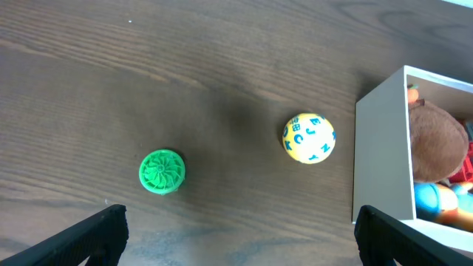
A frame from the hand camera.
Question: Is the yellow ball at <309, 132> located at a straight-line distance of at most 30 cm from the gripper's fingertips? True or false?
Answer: True

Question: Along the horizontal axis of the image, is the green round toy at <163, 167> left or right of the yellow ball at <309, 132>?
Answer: Left

